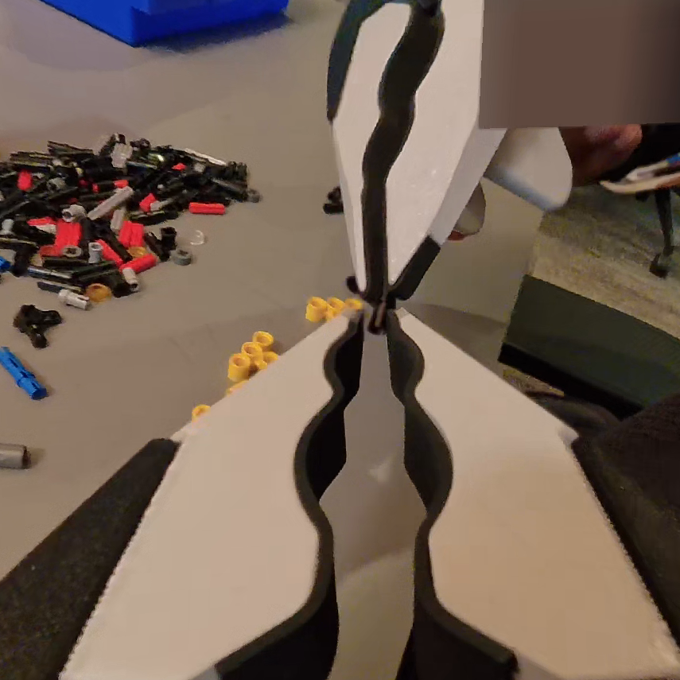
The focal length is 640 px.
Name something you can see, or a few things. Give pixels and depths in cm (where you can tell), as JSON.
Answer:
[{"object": "grey table", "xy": [146, 98], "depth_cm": 38.9}, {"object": "small black pin", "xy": [376, 302]}]

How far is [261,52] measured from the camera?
19.17 inches

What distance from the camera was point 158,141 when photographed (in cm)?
35.7

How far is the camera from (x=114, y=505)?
8.5 cm

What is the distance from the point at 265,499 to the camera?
84mm

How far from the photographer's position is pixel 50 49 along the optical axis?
404mm

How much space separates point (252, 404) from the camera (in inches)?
4.08

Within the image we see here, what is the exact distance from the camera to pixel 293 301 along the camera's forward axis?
28.3 centimetres

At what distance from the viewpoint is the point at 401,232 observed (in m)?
0.157
